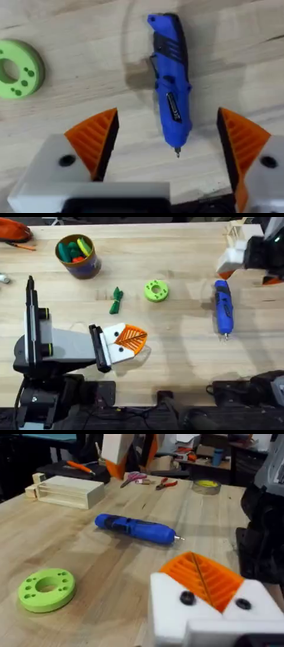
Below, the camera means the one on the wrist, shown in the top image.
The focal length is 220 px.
Prompt: Okay, and how long is the screwdriver seen at 170,89?
Response: 0.215 m

Prompt: Camera-to-screwdriver seen at 170,89 range?
Response: 0.310 m

Prompt: Looking at the screwdriver seen at 170,89, how wide is it?
Response: 0.050 m

